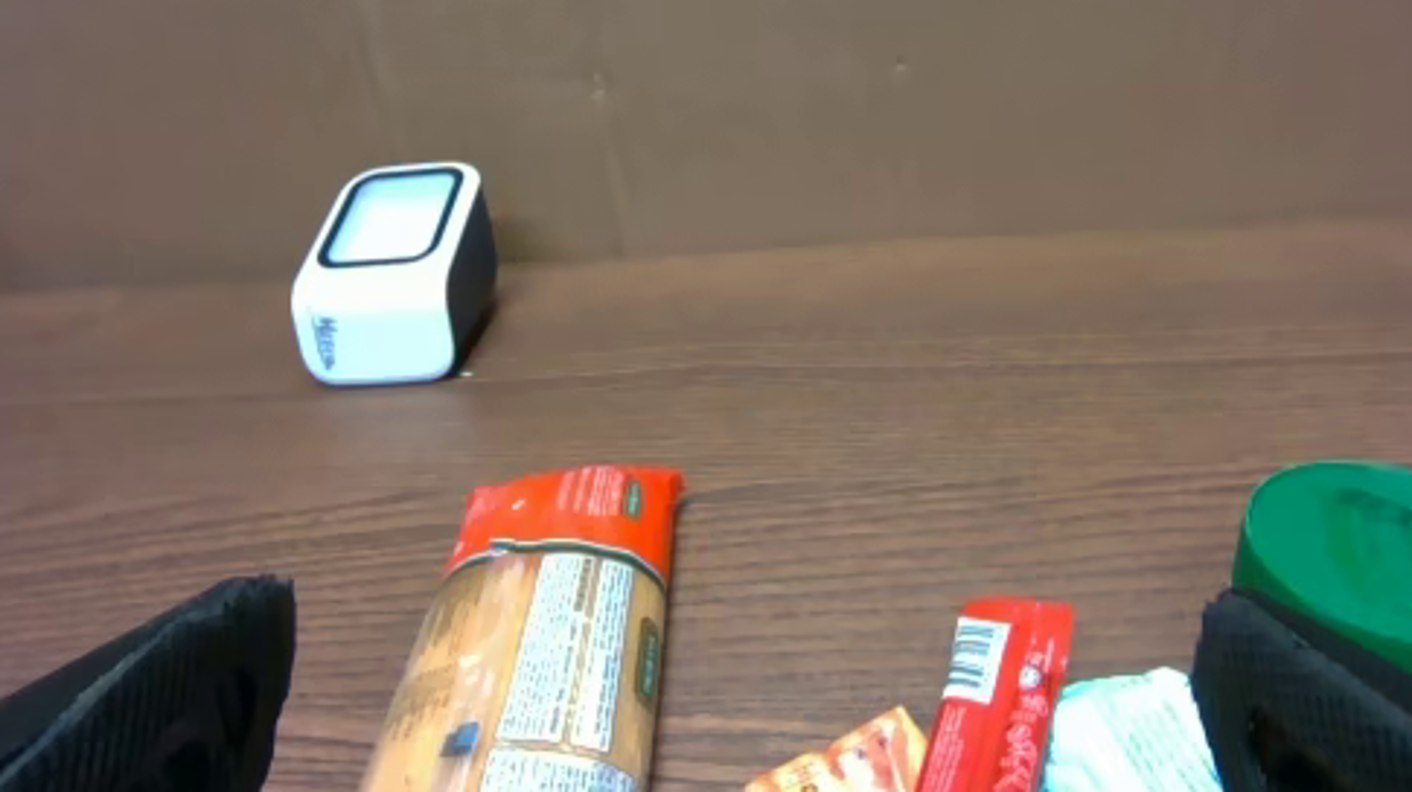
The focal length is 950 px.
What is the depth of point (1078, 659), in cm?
30.9
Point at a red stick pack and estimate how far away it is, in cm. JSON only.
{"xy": [1011, 639], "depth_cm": 27.4}
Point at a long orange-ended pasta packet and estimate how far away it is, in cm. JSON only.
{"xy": [528, 697], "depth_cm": 27.6}
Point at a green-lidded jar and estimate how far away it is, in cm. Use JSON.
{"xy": [1381, 548], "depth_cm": 22.9}
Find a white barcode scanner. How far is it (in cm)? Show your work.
Pixel: (391, 292)
Opposite edges: (301, 273), (496, 273)
Apparent size = 496 − 301 = 195 px
True size ≈ 10.9 cm
Depth = focal length × true size / apparent size = 950 × 10.9 / 195 = 53.1 cm
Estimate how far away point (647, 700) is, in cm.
29.6
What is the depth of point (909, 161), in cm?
61.1
